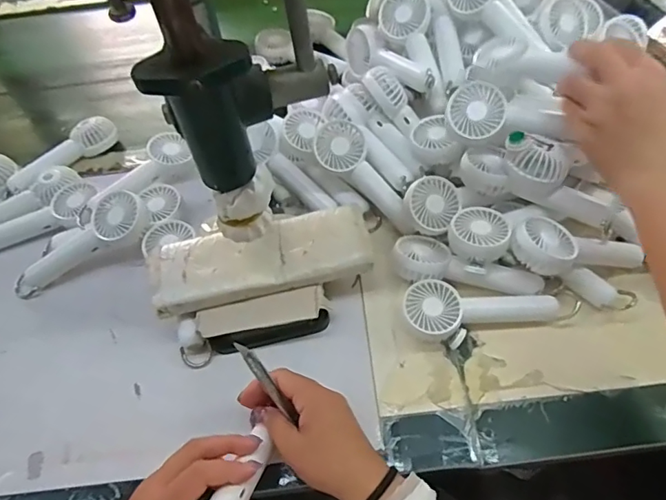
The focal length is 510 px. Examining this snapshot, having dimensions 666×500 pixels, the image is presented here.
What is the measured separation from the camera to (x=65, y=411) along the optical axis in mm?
473

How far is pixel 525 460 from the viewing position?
416 mm

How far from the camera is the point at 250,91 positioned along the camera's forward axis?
1.271ft

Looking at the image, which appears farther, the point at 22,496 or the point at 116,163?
the point at 116,163

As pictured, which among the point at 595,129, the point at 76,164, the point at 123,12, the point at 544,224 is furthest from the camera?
the point at 76,164

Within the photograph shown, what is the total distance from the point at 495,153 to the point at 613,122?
0.384 ft

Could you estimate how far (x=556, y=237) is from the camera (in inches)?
18.47

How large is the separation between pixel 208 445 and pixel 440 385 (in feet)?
0.694

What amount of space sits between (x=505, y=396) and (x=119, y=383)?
0.362 m

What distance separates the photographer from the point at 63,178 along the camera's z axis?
0.620 meters

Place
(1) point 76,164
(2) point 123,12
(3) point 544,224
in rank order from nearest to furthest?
(2) point 123,12, (3) point 544,224, (1) point 76,164

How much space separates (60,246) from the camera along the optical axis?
57.5 cm

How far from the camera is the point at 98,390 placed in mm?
483

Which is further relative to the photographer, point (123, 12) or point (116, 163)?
point (116, 163)

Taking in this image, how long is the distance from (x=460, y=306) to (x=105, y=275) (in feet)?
1.227

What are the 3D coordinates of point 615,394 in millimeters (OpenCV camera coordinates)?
(252, 129, 441)

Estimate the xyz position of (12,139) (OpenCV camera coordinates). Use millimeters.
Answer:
(-510, -174, 849)

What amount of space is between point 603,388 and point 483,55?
0.347 m

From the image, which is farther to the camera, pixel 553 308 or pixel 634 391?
pixel 553 308

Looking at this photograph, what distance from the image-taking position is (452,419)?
44.2 cm

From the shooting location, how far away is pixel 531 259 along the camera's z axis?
1.531 ft

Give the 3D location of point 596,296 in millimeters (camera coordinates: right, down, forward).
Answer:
(253, 45, 481)

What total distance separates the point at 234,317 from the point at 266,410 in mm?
102
